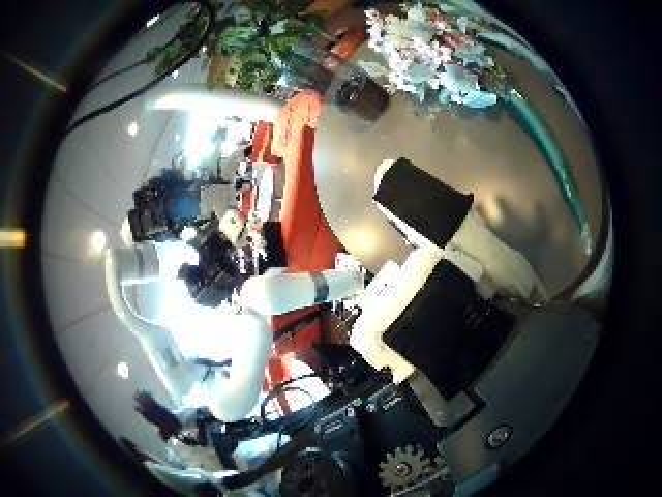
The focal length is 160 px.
**I'm trying to figure out if the point at (272, 375) or the point at (340, 117) is closer to the camera. Which?**
the point at (340, 117)

**In this photo, does the point at (327, 237) lie less than 2000 mm from the point the shot was taken from?**
yes

**Is the point at (284, 224) nearer to the point the photo was taken from than the point at (371, 164)?**
no

**Need to know how much deeper the point at (294, 232) is than the point at (222, 274).**
about 932 mm

**How far is the point at (222, 274) located from the point at (340, 117)?**
about 558 mm

**How distant is the point at (294, 232) from the point at (284, 224)?**
about 123 mm

**Taking depth into account, what's the distance between the point at (327, 237) and the point at (371, 164)?**
about 934 mm

